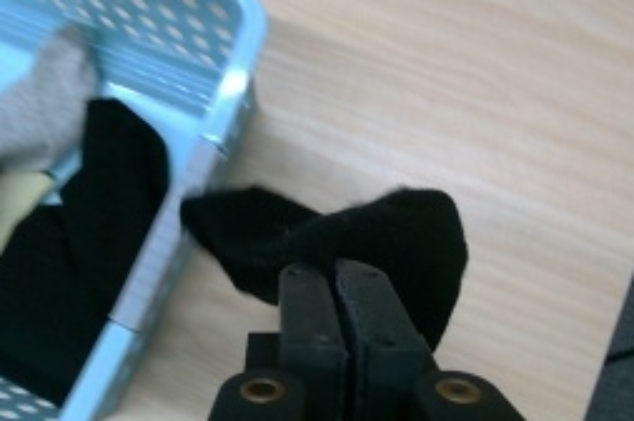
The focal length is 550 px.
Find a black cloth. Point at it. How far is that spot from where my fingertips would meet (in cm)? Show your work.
Where the fingertips would meet: pixel (322, 302), depth ≈ 11.2 cm
Black cloth: pixel (36, 319), depth ≈ 26.7 cm
Forward = object depth − fingertip depth = 26.7 − 11.2 = 15.5 cm
Right of the fingertips ≈ -12.8 cm
Down from the fingertips ≈ 1.8 cm
Distance = √(forward² + right² + down²) = √(15.5² + (-12.8)² + 1.8²) = 20.2 cm
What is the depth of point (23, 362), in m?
0.262
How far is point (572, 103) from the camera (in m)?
0.291
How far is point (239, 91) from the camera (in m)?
0.216
